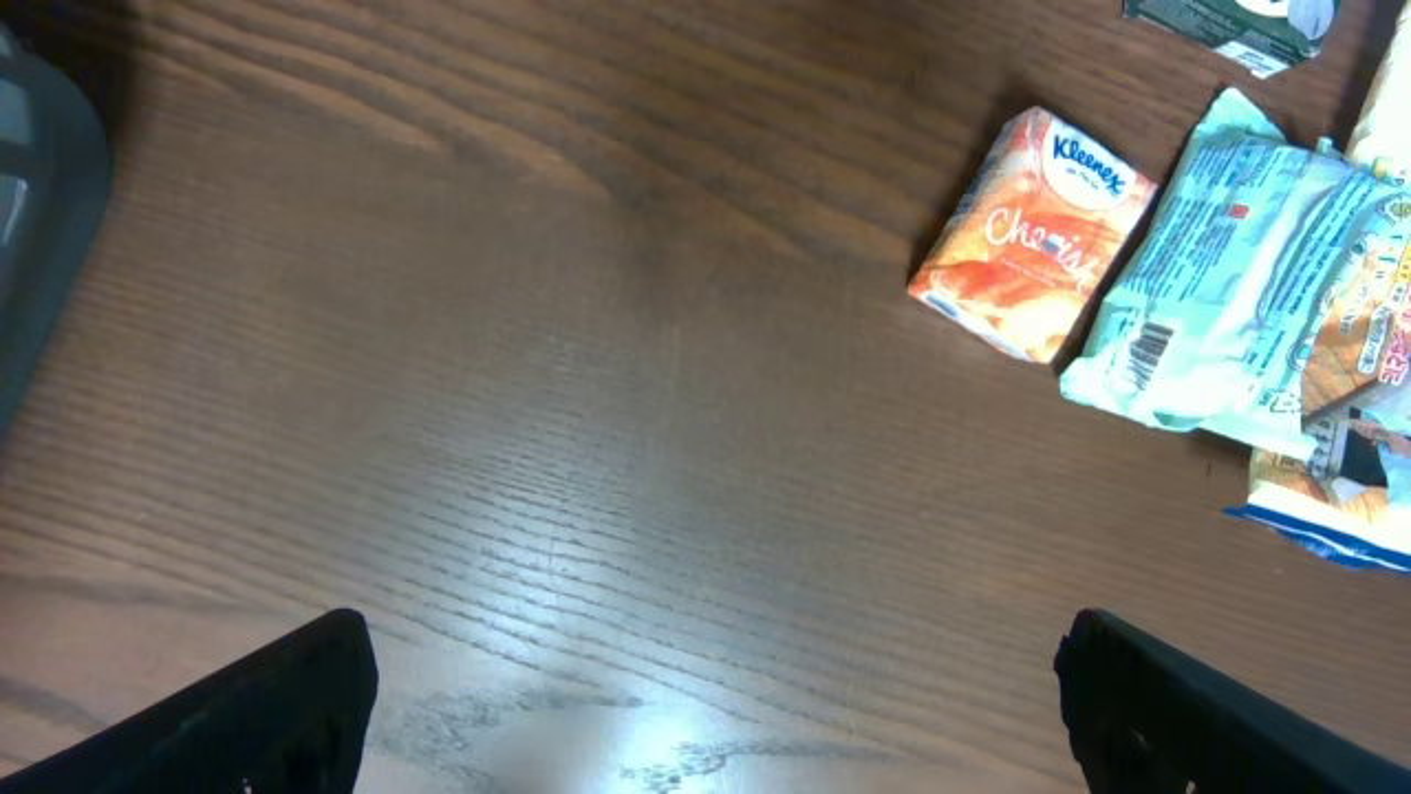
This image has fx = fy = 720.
Prompt: Should the orange Kleenex pack go down or up in the frame in order to reach the green packet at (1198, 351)?
[a] up
[b] down
Response: [b]

Prompt: Tell me whether the green box at (1266, 34) is left or right of the orange Kleenex pack in the image.
[a] right
[b] left
Response: [a]

Prompt: Is the orange Kleenex pack too wide for the jaws at an opening of 2.9 centimeters?
[a] Yes
[b] No
Response: [a]

Prompt: Measured from the camera's view, what's the offset of the green packet at (1198, 351) from the green box at (1266, 34) in left/right, up/down and forward/back?
[a] 2.7 centimeters to the left, then 11.1 centimeters down, then 0.4 centimeters back
[b] 2.7 centimeters to the right, then 11.1 centimeters down, then 0.4 centimeters back
[c] 2.7 centimeters to the right, then 11.1 centimeters up, then 0.4 centimeters back
[d] 2.7 centimeters to the left, then 11.1 centimeters up, then 0.4 centimeters back
Response: [a]

